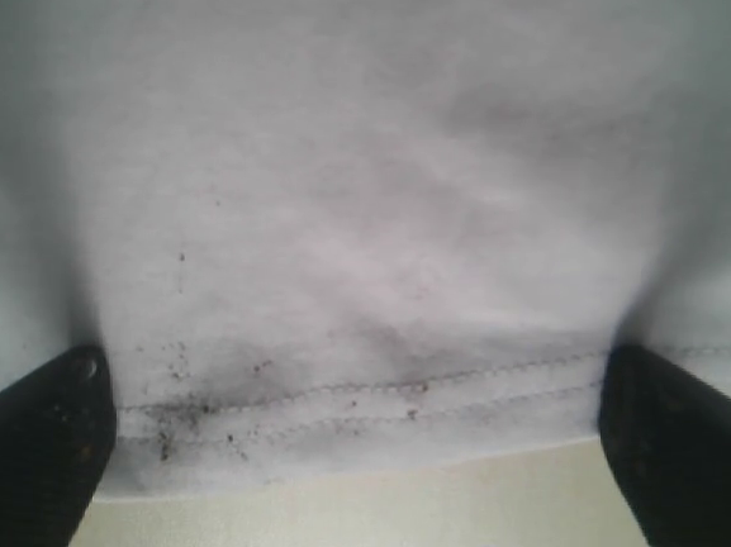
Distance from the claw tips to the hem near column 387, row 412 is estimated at 0.3 in.
